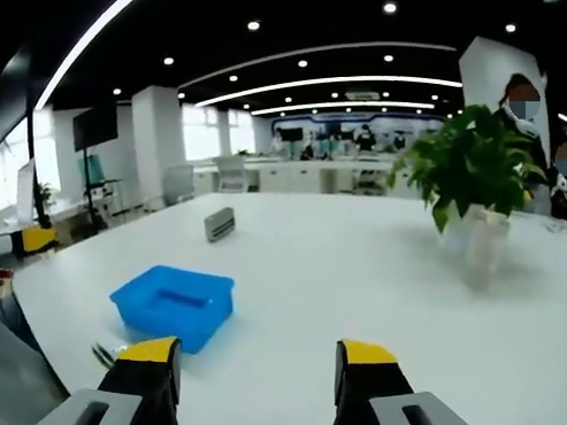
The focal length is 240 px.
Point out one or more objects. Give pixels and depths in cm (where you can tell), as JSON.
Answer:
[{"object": "container", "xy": [173, 304], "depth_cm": 34.9}, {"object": "potted plant", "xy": [473, 172]}]

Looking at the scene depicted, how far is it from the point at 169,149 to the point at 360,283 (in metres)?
4.399

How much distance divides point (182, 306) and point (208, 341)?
0.098 metres

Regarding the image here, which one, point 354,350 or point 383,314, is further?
point 383,314

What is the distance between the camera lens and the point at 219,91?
16.375 feet

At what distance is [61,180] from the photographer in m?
2.768

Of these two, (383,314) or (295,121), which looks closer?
(383,314)

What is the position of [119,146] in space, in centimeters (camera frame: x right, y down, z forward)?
(-316.7, -135.4, 383.3)

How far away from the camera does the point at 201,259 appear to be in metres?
0.535

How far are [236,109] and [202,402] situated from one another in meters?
5.979

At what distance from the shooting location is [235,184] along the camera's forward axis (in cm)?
322.2

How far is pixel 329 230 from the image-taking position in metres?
0.683

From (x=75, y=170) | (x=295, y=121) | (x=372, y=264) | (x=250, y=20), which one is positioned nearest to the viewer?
(x=372, y=264)

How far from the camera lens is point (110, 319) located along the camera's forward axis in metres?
0.297

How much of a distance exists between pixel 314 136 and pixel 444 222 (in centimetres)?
541.0

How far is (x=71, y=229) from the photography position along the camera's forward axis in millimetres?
2018

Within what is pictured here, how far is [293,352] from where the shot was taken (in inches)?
10.37

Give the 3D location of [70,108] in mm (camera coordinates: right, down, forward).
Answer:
(-3651, -1939, 2739)
